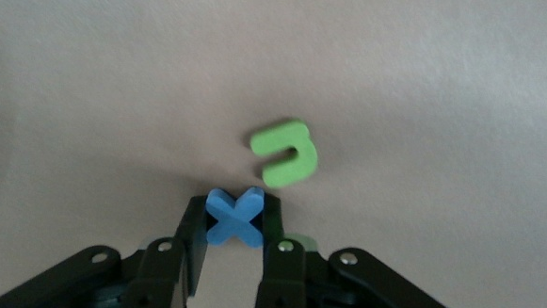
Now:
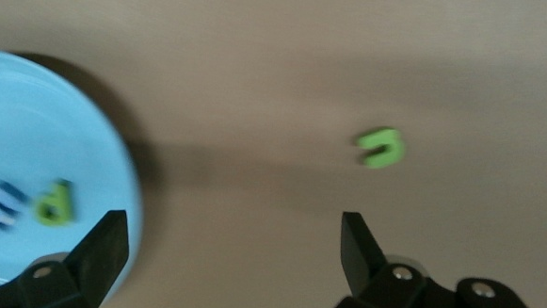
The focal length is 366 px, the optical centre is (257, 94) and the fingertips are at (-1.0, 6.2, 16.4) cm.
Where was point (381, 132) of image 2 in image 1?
[289, 125]
